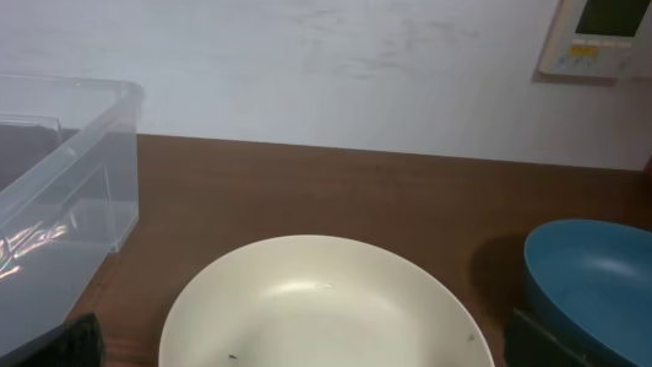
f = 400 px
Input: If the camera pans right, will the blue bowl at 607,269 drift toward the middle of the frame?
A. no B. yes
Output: B
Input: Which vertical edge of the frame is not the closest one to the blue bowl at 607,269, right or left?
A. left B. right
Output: A
